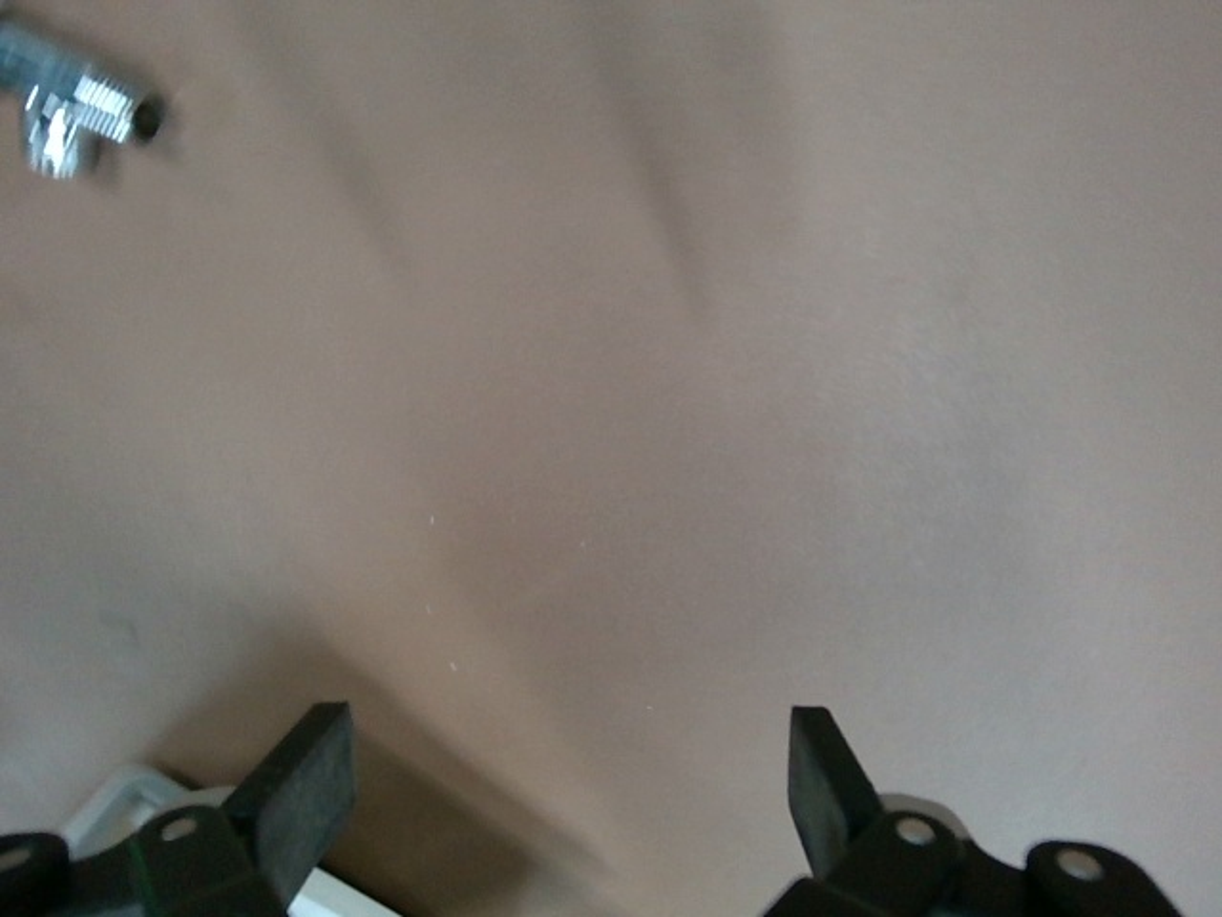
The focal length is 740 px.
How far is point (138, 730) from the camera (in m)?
0.425
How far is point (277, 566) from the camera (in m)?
0.337
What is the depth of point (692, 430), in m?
0.267
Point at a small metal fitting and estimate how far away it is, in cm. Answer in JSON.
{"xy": [67, 107], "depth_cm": 22.9}
